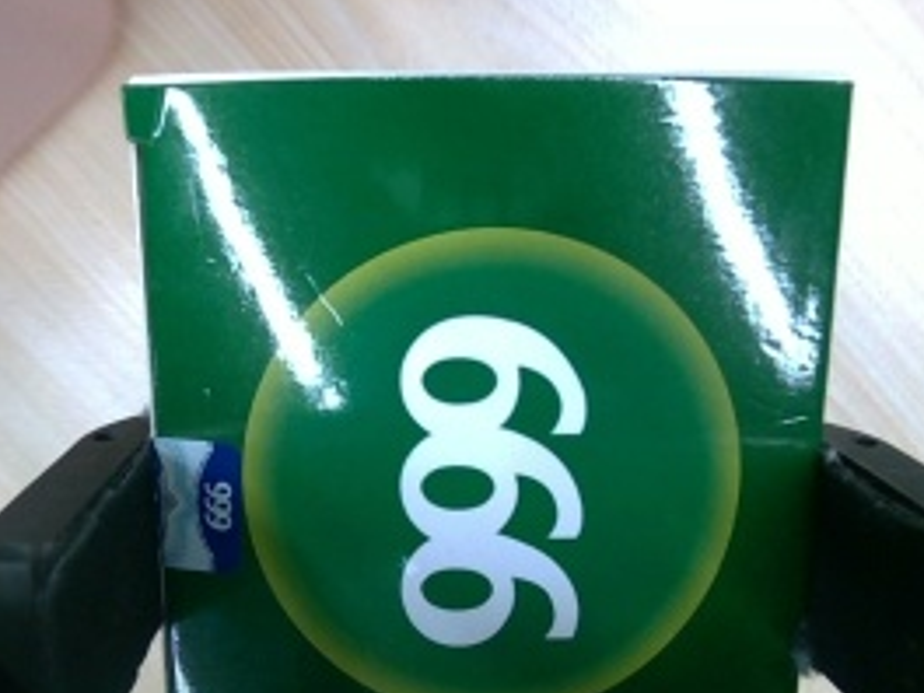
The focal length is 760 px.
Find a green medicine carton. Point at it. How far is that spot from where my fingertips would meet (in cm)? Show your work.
Where the fingertips would meet: at (461, 446), depth ~ 11.2 cm
Green medicine carton: at (491, 271), depth ~ 8.1 cm
Ahead = object depth - fingertip depth = 8.1 - 11.2 = -3.1 cm
Right of the fingertips ~ 0.1 cm
Down from the fingertips ~ -2.0 cm
Straight-line distance = sqrt(ahead**2 + right**2 + down**2) = sqrt((-3.1)**2 + 0.1**2 + (-2.0)**2) = 3.7 cm
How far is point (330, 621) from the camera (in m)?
0.087
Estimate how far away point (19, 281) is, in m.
0.210
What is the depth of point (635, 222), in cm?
7.9
